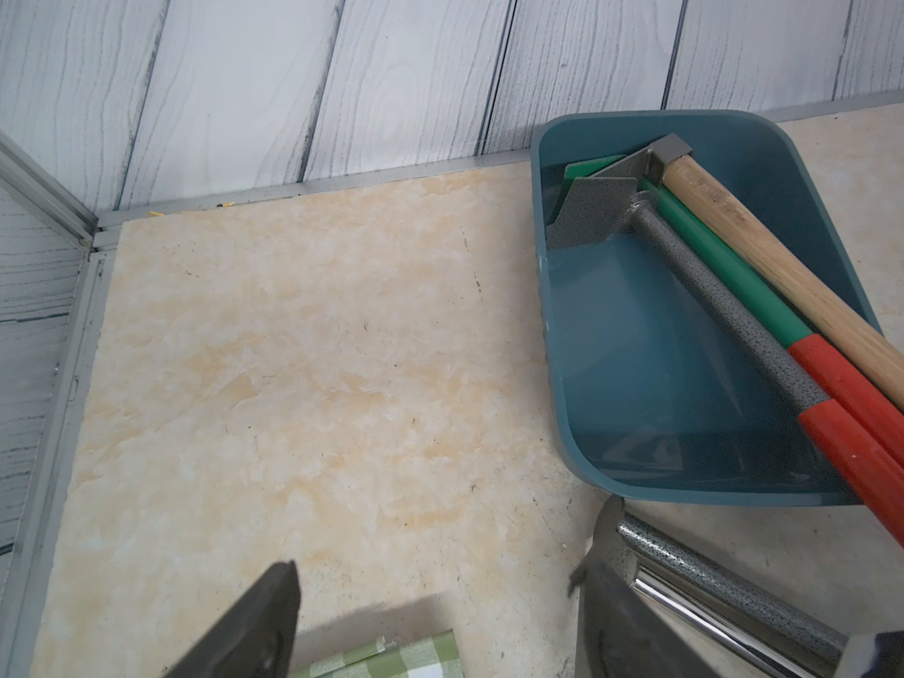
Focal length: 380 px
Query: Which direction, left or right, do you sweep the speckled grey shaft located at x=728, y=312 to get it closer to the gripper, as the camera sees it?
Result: left
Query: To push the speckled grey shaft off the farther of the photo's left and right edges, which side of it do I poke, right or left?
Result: right
